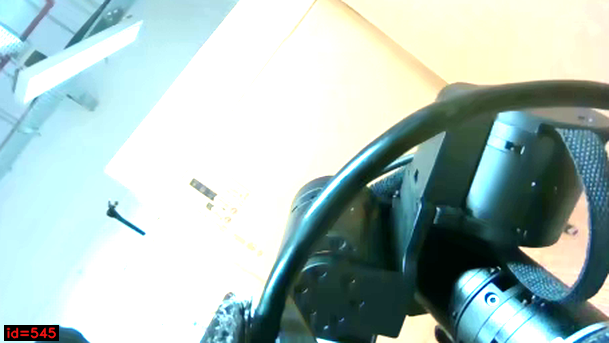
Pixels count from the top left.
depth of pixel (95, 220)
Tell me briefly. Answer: The estimated depth of pixel (95, 220) from the camera is 4.17 m.
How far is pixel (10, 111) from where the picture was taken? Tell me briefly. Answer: Pixel (10, 111) has a depth from the camera of 4.05 m.
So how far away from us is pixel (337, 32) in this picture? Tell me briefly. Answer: Pixel (337, 32) appears at a camera distance of 1.07 m.
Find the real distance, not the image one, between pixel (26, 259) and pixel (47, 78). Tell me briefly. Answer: Measured point to point, pixel (26, 259) and pixel (47, 78) are 1.82 m apart.
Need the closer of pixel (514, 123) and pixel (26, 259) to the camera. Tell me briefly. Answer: Comparing how far pixel (514, 123) and pixel (26, 259) are from the camera, the nearer is pixel (514, 123).
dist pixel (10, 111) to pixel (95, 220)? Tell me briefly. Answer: The distance of pixel (10, 111) from pixel (95, 220) is about 1.37 m.
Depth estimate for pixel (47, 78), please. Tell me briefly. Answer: The distance from the camera to pixel (47, 78) is 3.56 m.
